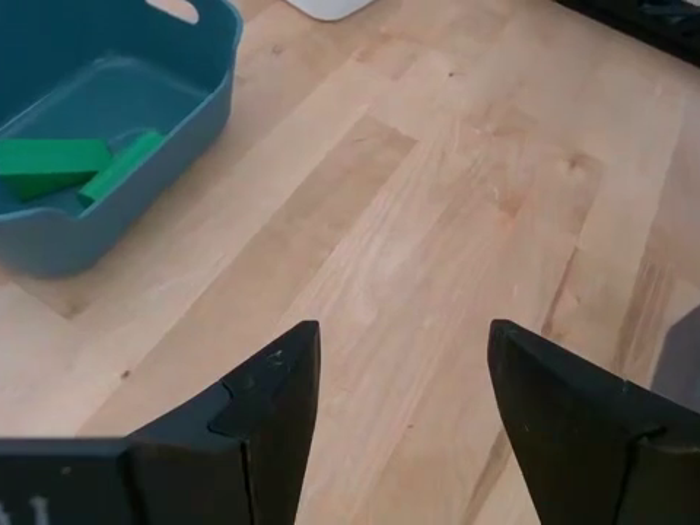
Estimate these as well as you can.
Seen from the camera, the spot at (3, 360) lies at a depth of 24.6 cm.
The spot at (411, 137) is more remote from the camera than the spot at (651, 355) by 7.1 cm.
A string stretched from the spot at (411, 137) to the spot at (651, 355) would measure 22.5 cm.
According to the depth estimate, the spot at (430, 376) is 27.1 cm from the camera.
